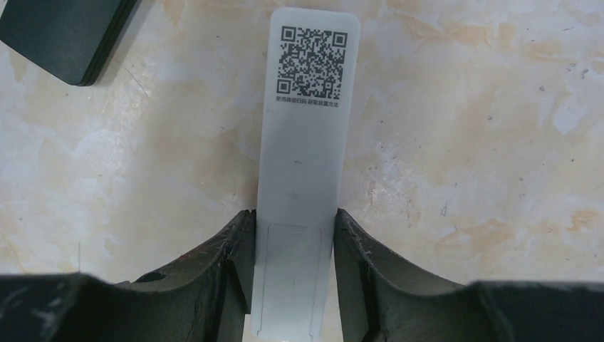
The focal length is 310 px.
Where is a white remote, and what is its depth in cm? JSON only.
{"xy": [313, 38], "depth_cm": 11.8}
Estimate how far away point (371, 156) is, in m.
0.149
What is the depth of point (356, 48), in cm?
11.8
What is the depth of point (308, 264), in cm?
13.8
